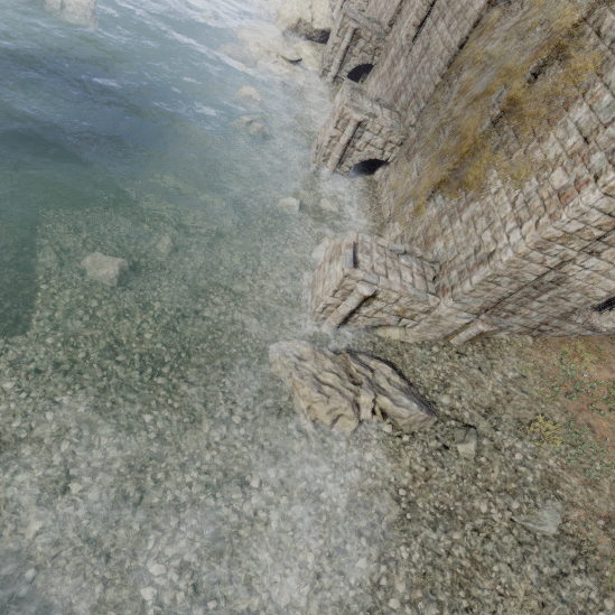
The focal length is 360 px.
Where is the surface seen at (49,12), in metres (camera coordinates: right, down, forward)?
(-12.64, -14.48, 18.54)

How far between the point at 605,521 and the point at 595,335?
20.5 ft

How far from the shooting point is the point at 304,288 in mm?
13418

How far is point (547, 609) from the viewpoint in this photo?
842 cm

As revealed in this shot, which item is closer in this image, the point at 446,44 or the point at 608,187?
the point at 608,187

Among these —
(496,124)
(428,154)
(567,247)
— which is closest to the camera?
(567,247)

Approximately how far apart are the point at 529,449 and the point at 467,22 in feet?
49.6

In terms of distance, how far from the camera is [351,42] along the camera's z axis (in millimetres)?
21767

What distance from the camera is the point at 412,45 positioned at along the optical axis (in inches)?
713

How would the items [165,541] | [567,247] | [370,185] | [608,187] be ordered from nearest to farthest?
1. [608,187]
2. [165,541]
3. [567,247]
4. [370,185]

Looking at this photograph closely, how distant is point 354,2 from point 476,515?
3380cm

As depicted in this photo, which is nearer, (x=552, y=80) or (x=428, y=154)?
(x=552, y=80)

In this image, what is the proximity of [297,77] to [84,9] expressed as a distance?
36.5ft

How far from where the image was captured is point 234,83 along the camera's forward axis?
21044 mm

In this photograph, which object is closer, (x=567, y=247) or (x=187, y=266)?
(x=567, y=247)

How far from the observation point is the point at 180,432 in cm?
937

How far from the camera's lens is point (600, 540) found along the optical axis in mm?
9208

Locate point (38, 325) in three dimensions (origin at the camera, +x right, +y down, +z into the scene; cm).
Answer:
(-723, 50, 999)

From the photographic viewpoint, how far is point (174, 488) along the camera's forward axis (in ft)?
28.1

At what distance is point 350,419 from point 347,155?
12.7 meters

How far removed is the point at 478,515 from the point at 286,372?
21.7 feet

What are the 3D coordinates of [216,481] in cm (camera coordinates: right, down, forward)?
(-223, 431, 888)

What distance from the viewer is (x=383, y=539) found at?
8839 mm
